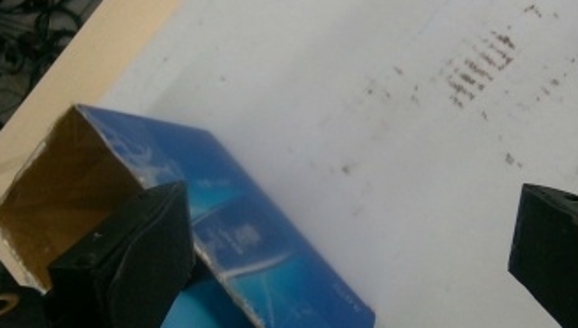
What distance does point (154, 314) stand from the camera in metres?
0.079

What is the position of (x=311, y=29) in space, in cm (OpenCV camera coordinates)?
(2.2, -13.0, 37.2)

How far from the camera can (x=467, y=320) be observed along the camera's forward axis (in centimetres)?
33.2

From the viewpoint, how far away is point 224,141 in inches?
15.49

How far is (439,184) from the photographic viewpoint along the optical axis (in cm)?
33.9

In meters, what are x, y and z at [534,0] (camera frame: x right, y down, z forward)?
(0.213, -0.141, 0.320)

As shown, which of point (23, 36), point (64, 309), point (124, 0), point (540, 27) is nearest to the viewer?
point (64, 309)

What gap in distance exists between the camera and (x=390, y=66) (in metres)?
0.351

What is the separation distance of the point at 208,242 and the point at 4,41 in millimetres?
1444

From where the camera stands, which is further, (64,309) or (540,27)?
(540,27)

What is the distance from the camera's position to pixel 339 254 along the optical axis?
36.2cm

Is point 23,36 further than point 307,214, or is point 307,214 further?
point 23,36

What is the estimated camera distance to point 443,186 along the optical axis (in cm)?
33.8

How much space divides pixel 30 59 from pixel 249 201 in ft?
4.186

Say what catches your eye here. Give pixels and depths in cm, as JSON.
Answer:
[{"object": "blue box", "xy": [229, 244], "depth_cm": 24.5}]

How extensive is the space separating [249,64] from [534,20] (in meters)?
0.262

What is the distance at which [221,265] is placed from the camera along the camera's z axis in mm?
217

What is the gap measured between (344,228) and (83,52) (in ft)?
1.164
